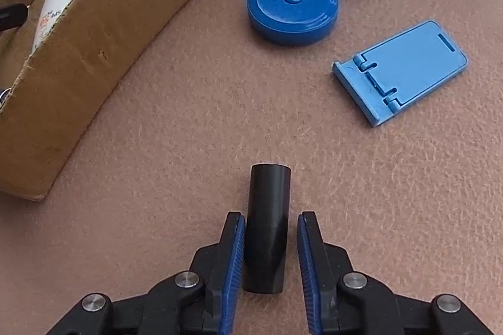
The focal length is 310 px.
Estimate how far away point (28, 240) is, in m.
0.13
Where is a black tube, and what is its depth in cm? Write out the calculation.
Position in the image: (266, 229)
Edges: (262, 293), (269, 163)
Span in the image = sqrt((269 - 262)**2 + (293 - 163)**2) = 130 px
Real span ~ 5.2 cm
Distance = focal length * real span / span in the image = 310 * 5.2 / 130 = 12.4 cm
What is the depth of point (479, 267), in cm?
11.6
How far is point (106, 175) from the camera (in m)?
0.14
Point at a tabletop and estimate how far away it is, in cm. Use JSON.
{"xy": [444, 194], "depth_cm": 12.9}
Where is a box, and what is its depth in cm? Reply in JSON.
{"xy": [129, 4], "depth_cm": 12.5}
